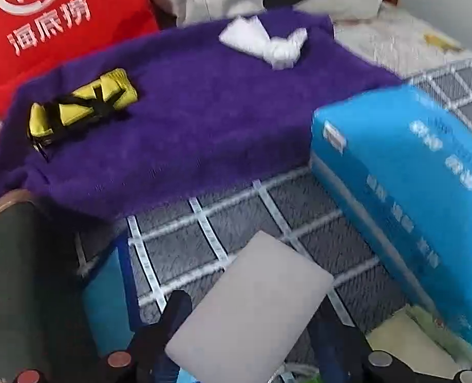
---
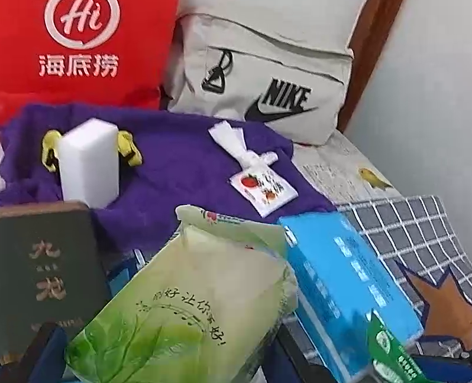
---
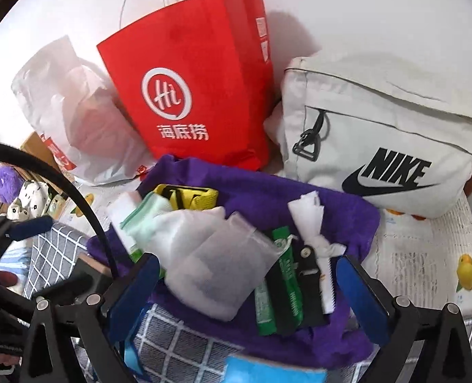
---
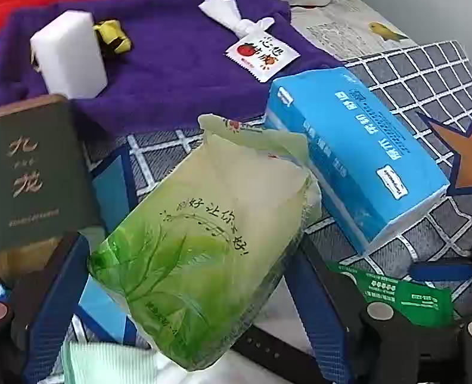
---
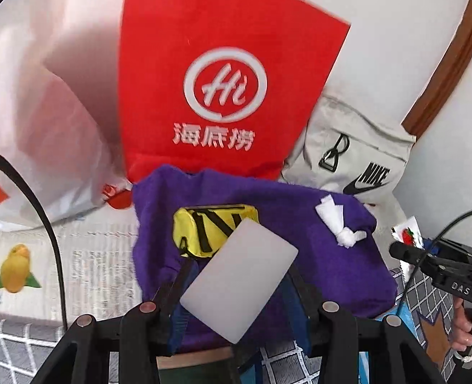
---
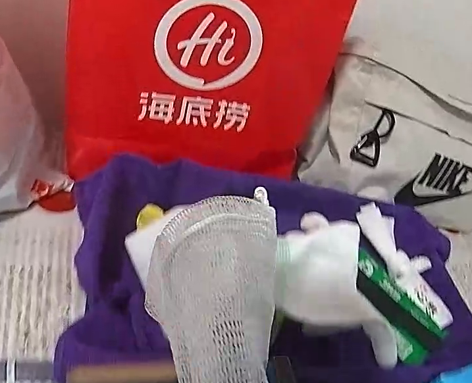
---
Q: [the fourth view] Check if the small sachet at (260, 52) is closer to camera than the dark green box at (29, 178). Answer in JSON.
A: {"answer": false}
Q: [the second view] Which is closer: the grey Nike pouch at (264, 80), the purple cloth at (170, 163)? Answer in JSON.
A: {"answer": "purple cloth"}
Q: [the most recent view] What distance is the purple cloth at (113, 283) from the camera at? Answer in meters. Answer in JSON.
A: {"answer_m": 0.273}
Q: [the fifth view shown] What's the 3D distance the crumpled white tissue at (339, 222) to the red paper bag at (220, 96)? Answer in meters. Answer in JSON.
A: {"answer_m": 0.252}
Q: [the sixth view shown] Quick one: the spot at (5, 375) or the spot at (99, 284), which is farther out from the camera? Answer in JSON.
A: {"answer": "spot at (99, 284)"}
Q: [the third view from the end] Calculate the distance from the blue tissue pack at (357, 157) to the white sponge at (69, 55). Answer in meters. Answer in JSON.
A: {"answer_m": 0.245}
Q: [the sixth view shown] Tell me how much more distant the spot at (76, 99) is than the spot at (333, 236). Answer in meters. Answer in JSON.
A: {"answer_m": 0.048}
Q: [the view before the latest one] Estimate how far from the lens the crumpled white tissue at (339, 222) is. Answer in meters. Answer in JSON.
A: {"answer_m": 0.319}
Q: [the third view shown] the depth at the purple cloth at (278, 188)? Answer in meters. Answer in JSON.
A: {"answer_m": 0.281}
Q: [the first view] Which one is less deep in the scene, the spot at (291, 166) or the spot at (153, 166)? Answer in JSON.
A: {"answer": "spot at (153, 166)"}
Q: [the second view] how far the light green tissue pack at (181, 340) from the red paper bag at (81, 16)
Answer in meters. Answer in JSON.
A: {"answer_m": 0.391}
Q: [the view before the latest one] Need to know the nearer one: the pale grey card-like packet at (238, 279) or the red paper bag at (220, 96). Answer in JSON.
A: {"answer": "pale grey card-like packet"}
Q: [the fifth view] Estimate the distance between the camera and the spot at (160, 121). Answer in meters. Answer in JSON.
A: {"answer_m": 0.229}
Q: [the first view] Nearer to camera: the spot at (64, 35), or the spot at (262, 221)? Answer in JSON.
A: {"answer": "spot at (262, 221)"}
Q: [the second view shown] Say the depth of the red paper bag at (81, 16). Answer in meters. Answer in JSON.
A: {"answer_m": 0.355}
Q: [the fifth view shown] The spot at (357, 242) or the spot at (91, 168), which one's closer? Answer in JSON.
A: {"answer": "spot at (91, 168)"}
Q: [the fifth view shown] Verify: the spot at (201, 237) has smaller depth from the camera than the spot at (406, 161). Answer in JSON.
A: {"answer": true}
